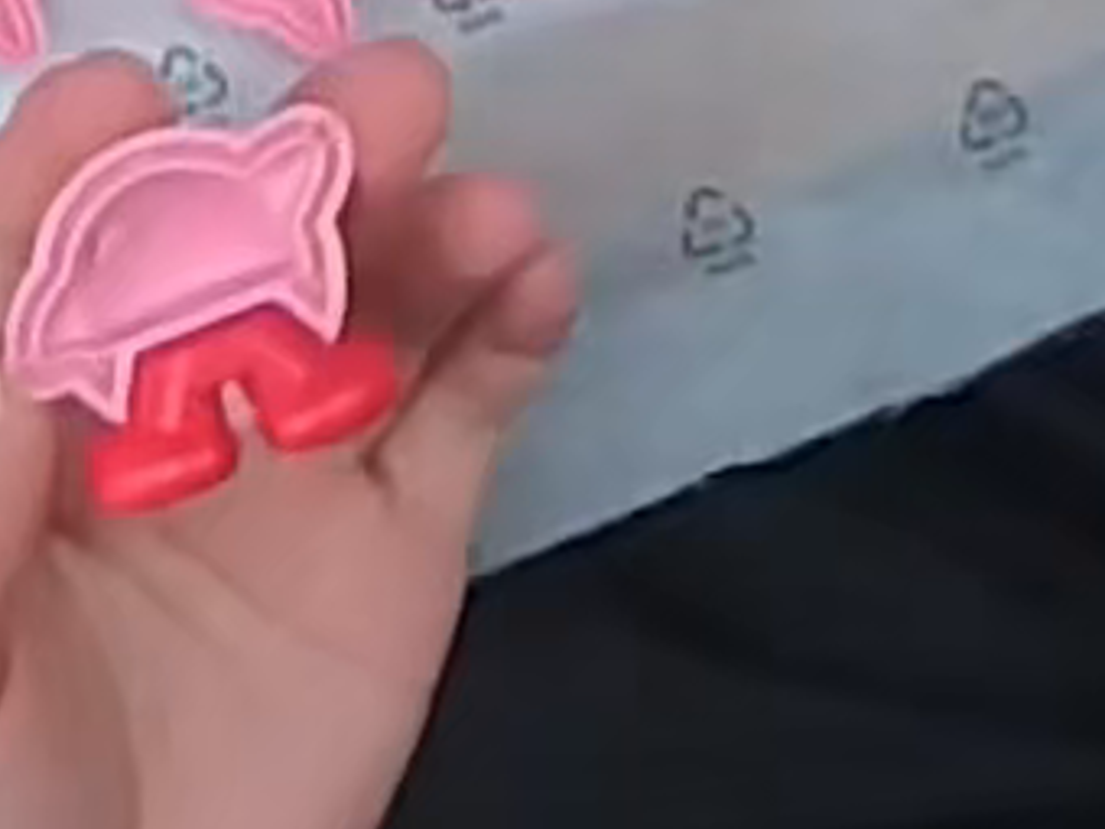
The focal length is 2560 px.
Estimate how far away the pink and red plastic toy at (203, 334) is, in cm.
24.3
